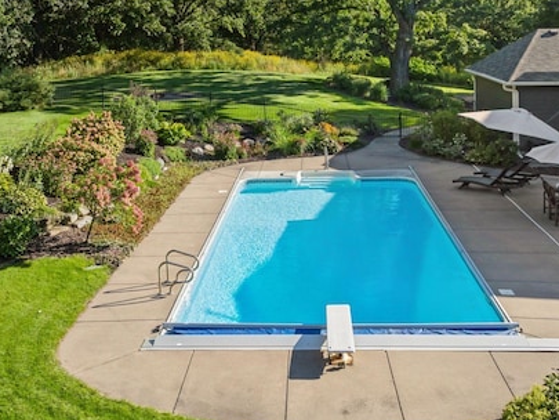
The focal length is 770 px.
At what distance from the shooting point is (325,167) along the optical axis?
23.6 m

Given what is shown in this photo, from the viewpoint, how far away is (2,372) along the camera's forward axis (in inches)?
395

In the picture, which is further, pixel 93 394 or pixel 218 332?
pixel 218 332

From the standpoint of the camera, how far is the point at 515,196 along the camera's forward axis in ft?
62.3

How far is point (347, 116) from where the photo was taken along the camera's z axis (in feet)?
103

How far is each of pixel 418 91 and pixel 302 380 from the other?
29858 mm

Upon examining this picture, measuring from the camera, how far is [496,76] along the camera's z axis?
26.4 m

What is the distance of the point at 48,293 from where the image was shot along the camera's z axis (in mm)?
12939

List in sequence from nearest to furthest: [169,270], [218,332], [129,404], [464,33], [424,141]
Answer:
1. [129,404]
2. [218,332]
3. [169,270]
4. [424,141]
5. [464,33]

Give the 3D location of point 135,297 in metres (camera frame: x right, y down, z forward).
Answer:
(-2.33, 1.43, 12.83)

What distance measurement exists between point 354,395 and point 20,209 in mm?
9145

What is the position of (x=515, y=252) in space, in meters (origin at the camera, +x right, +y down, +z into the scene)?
(4.55, 0.81, 14.59)

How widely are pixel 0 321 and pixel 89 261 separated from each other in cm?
289

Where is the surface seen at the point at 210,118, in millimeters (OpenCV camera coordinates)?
(-2457, -3290, 28008)

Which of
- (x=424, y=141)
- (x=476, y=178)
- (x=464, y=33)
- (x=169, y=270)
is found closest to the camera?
(x=169, y=270)

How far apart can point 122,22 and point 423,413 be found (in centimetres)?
4220

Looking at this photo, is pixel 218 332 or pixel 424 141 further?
pixel 424 141

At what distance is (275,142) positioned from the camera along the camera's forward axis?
85.3ft

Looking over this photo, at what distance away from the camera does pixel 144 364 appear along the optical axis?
10255 millimetres

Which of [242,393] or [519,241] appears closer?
[242,393]

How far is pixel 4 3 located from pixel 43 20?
5692 mm

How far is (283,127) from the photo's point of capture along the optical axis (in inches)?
1071

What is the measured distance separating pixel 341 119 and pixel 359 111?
2852 millimetres
